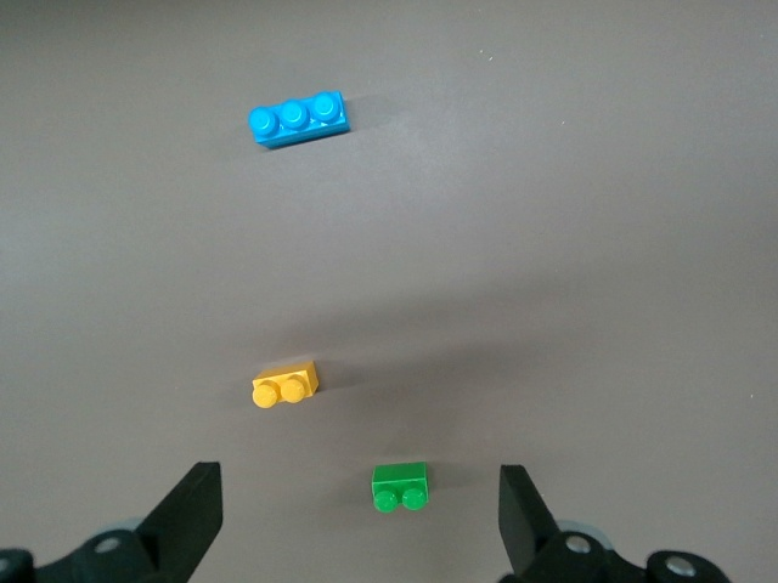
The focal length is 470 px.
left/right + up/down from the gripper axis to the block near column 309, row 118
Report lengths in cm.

Left by 7.3 centimetres, up by 21.2 centimetres

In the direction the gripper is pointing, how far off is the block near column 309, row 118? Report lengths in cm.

32.0 centimetres

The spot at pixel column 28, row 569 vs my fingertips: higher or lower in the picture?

Lower

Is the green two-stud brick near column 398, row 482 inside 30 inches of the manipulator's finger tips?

Yes

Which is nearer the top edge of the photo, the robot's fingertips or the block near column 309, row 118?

The block near column 309, row 118

